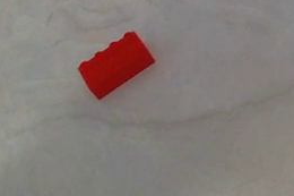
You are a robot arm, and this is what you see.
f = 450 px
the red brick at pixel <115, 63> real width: 0.03 meters.
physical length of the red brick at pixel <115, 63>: 0.06 meters.
